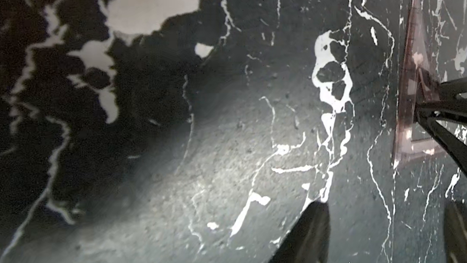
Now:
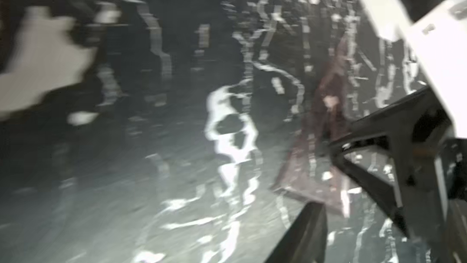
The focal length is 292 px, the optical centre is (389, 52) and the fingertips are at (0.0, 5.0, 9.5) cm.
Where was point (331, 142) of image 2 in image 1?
[419, 104]
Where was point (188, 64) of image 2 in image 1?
[296, 3]
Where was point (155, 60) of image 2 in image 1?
out of view
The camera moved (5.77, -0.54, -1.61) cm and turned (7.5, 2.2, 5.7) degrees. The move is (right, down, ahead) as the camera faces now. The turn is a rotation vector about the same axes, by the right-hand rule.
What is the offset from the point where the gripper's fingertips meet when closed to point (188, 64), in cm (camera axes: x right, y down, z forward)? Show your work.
Match in image 1: (296, 3)
Lens distortion: small
With the camera's turn undone = (296, 3) rotated by (-7.5, -2.2, -5.7) degrees = (282, 51)
Shift in x = 282 - 188 = 94 px
Pixels from centre = 282 - 389 = -107 px
Depth = (focal length * move right - pixels from centre * move ahead) / shift = (292 * 5.77 - (-107) * (-1.61)) / 94 = (1684.84 - 172.27) / 94 = 1512.57 / 94 = 16.1 cm
Right of the camera = (x - centre x) * depth / focal length = (188 - 389) * 16.1 / 292 = -11.1 cm
Down from the camera = (y - centre y) * depth / focal length = (64 - 52) * 16.1 / 292 = 0.7 cm
From the fingertips = (right, down, depth) - fingertips = (-11.1, 0.7, 16.1) - (0.0, 5.0, 9.5) = (-11.1, -4.3, 6.6) cm
Between the fingers? no
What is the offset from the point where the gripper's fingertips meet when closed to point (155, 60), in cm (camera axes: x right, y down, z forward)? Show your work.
Match in image 1: out of view, so can't triangulate
Depth by eye ~ 14.8 cm
Right of the camera = (x - centre x) * depth / focal length = (155 - 389) * 14.8 / 292 = -11.9 cm
Down from the camera = (y - centre y) * depth / focal length = (60 - 52) * 14.8 / 292 = 0.4 cm
From the fingertips = (right, down, depth) - fingertips = (-11.9, 0.4, 14.8) - (0.0, 5.0, 9.5) = (-11.9, -4.6, 5.3) cm
Between the fingers? no
